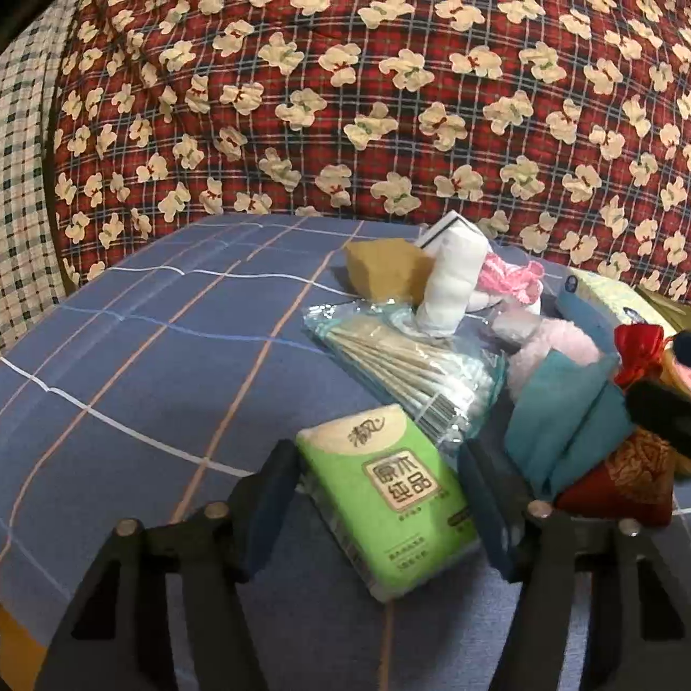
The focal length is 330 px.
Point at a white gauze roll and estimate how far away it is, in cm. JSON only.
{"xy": [462, 253], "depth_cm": 19.7}
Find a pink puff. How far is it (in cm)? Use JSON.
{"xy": [553, 334], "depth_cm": 17.0}
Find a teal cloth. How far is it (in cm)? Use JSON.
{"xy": [571, 418], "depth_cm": 12.2}
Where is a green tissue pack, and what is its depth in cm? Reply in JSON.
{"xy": [379, 483], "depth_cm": 10.6}
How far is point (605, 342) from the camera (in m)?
0.22
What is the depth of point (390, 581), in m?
0.08
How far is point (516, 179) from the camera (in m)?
0.41
